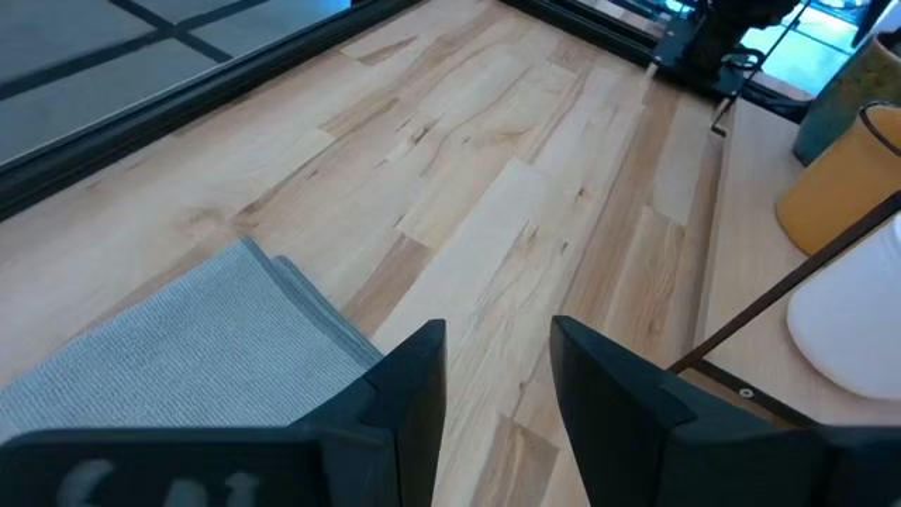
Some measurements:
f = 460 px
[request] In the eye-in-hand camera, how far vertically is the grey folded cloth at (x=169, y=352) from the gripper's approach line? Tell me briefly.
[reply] Moving 69 mm down aligns it.
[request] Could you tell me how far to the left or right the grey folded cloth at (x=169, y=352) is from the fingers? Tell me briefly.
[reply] That's 156 mm left.
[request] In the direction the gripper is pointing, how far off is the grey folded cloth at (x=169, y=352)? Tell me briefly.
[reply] Roughly 103 mm.
